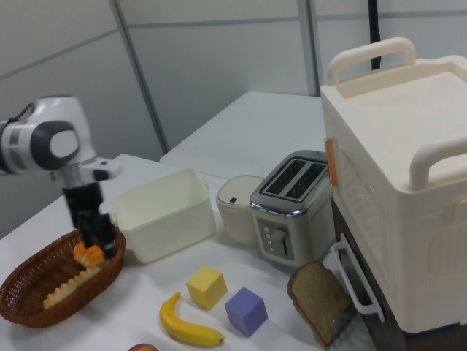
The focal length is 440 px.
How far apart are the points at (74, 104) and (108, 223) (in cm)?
24.6
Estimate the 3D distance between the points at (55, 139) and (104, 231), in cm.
22.0
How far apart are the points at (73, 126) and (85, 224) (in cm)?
21.1
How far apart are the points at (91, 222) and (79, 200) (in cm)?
5.6
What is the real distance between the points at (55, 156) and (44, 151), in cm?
2.2
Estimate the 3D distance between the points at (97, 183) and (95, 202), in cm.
4.0
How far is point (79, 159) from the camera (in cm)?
88.0
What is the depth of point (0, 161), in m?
0.795
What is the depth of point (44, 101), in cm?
84.0
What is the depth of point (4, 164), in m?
0.798
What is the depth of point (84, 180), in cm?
88.8
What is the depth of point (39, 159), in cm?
77.6
